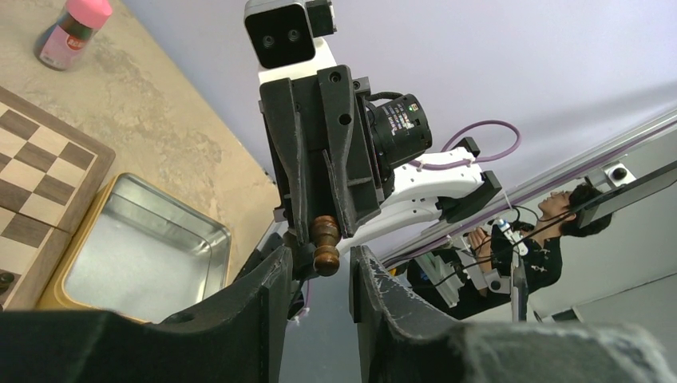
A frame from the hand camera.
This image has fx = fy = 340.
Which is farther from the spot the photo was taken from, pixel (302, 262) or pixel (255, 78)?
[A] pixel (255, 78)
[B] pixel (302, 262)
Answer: [A] pixel (255, 78)
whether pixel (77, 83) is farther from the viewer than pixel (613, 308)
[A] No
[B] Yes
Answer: [A] No
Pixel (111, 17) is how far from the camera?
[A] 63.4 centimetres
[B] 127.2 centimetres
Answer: [A] 63.4 centimetres
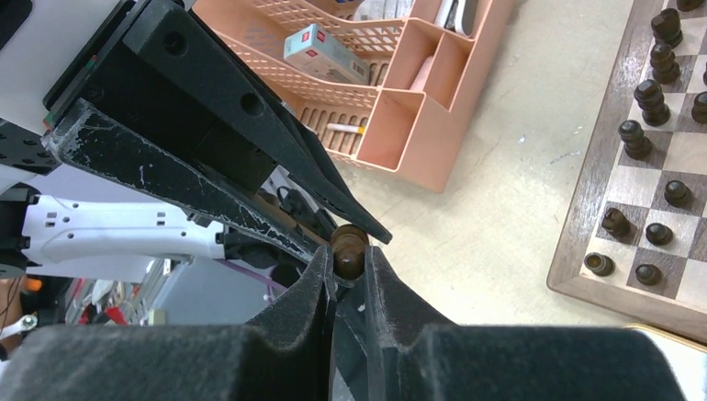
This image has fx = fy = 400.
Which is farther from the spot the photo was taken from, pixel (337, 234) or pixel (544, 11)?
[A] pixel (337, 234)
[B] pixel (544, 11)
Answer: [B] pixel (544, 11)
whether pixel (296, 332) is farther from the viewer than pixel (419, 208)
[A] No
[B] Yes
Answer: [A] No
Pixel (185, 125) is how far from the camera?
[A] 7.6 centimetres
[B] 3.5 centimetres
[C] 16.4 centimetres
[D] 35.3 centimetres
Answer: [C] 16.4 centimetres
